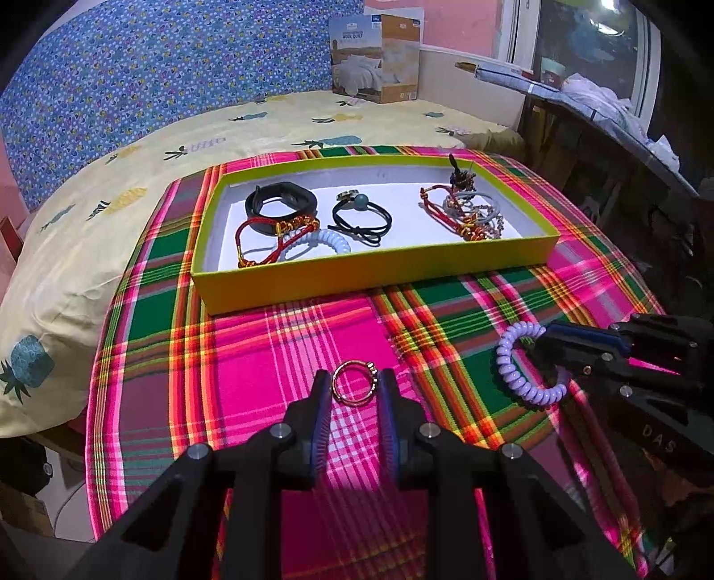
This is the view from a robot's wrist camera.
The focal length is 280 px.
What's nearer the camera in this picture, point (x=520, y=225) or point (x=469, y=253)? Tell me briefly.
Point (x=469, y=253) is closer.

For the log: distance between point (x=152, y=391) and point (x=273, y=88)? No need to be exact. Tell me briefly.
Just about 1496 mm.

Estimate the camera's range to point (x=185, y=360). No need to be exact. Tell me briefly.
Roughly 132 mm.

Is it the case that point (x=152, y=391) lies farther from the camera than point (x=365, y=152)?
no

